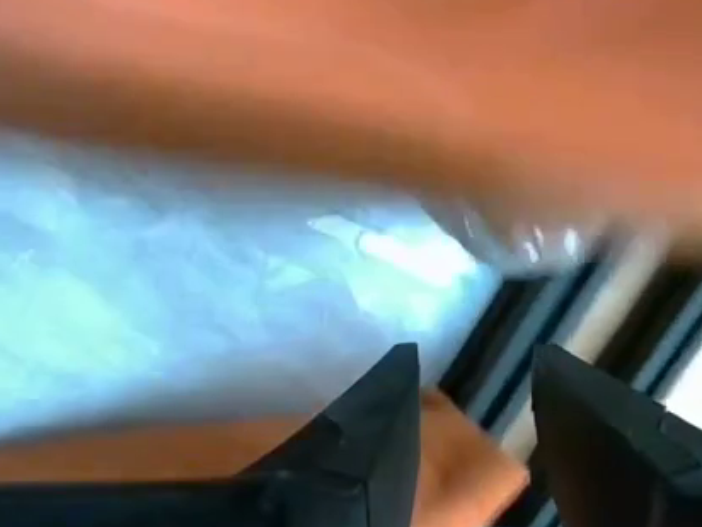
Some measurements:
| the point at (x=408, y=200) depth from viewpoint | 6 in |
| est. distance the point at (x=450, y=55) to the point at (x=43, y=324) | 5 in |
| camera depth of the point at (x=494, y=130) | 6 in |
| the point at (x=302, y=341)–the point at (x=75, y=427) distance | 3 in |
| the point at (x=450, y=55) depth estimate | 6 in |
| the point at (x=60, y=480) camera depth | 6 in |
